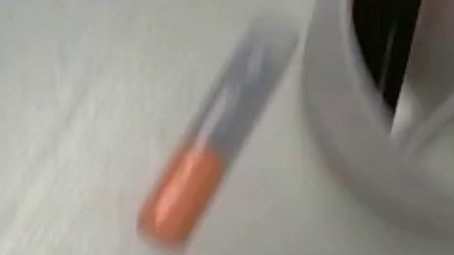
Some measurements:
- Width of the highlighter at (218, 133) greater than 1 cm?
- yep
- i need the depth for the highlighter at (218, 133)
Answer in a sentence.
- Judging by eye, the highlighter at (218, 133) is 34.9 cm from the camera.
